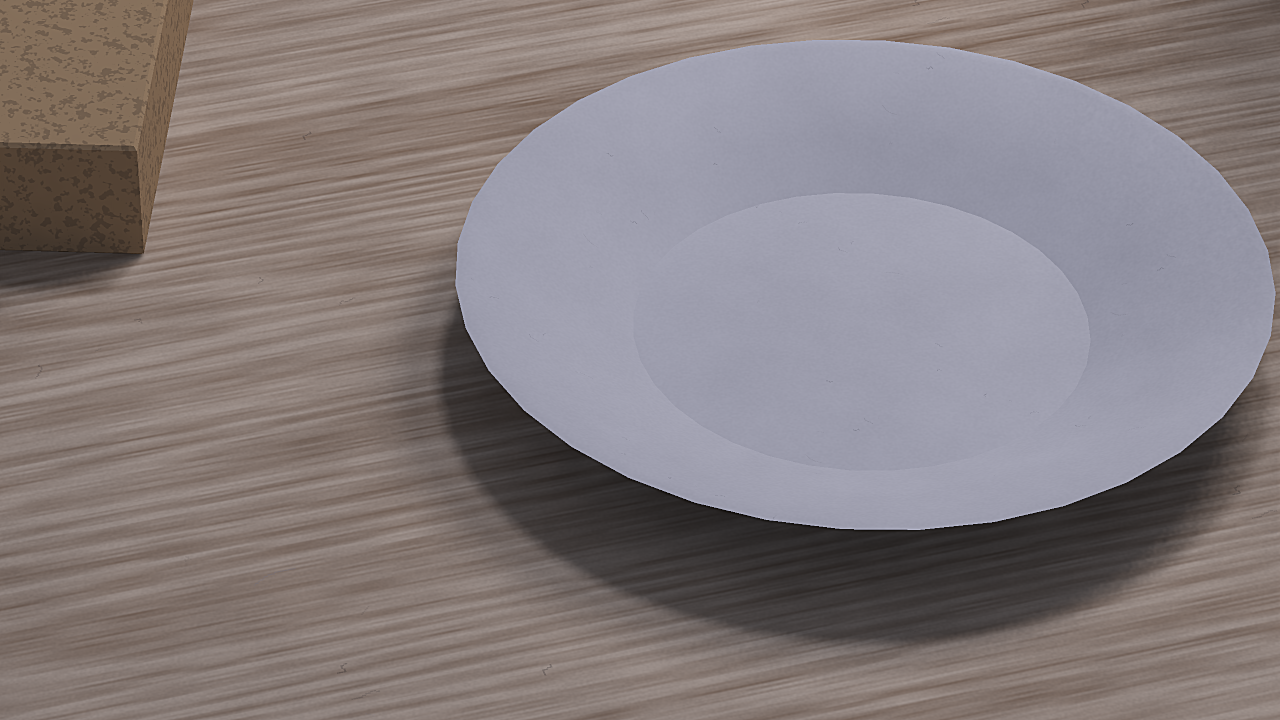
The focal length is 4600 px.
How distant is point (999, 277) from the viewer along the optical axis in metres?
0.969

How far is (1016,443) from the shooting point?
923mm

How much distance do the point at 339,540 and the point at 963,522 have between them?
123mm

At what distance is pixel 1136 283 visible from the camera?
95.9 centimetres

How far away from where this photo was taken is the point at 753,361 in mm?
945

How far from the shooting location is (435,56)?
103.9 cm

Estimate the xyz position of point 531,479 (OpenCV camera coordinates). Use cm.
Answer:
(-2.2, 2.4, 92.0)

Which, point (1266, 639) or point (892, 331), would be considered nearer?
point (1266, 639)

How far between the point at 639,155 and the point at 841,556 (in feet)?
0.408

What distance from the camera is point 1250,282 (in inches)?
37.18

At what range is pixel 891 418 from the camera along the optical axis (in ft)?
3.054

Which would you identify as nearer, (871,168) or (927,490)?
(927,490)

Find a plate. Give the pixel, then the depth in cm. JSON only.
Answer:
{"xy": [865, 284], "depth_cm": 96.6}

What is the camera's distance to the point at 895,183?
993mm

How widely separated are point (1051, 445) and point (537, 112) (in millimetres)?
165

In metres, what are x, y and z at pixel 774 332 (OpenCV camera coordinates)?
(0.028, -0.006, 0.953)

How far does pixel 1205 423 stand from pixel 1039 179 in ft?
0.325

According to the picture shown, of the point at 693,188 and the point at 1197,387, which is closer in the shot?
the point at 1197,387
